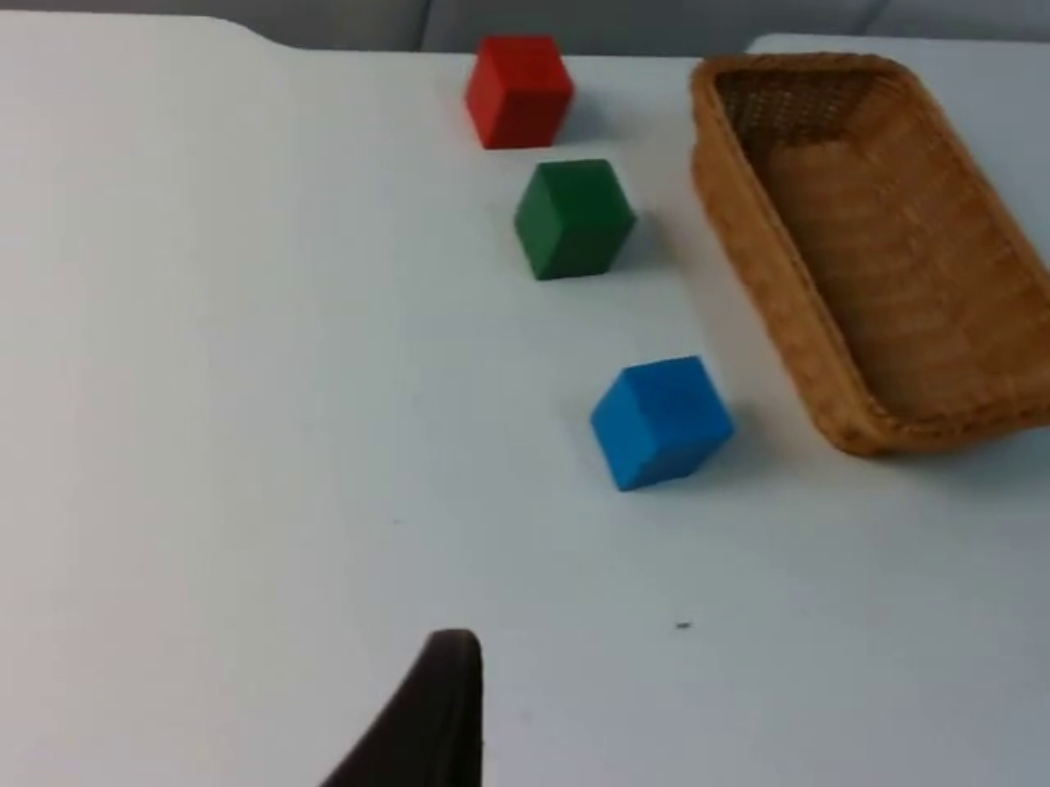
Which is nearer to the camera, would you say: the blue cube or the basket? the blue cube
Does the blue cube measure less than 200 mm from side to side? yes
